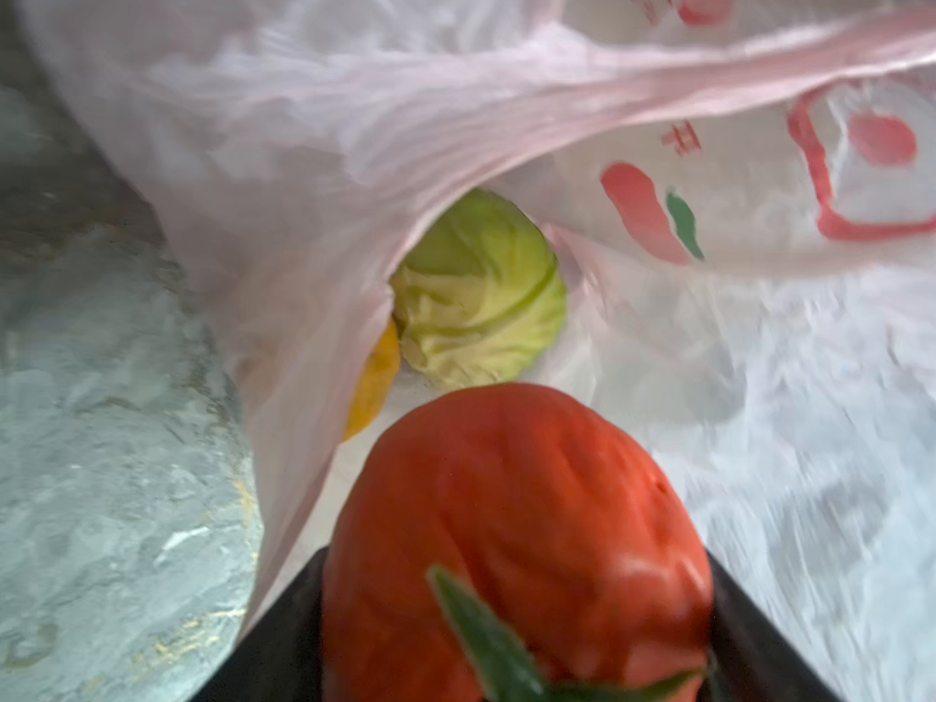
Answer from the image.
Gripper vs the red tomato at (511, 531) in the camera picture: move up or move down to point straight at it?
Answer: up
